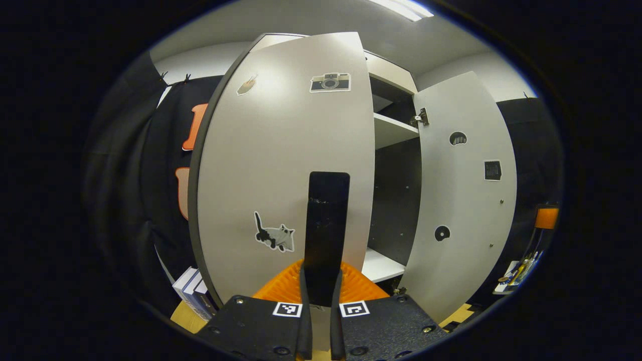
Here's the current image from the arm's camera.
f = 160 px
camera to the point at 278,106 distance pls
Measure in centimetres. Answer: I'd estimate 19.9 cm.
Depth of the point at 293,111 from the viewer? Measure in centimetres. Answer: Its depth is about 19.4 cm.
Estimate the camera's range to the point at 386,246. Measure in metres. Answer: Around 0.461 m.
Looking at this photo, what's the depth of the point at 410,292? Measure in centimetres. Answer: 29.1 cm.
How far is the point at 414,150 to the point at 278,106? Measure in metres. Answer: roughly 0.390 m
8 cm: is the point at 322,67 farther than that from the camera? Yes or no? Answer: yes
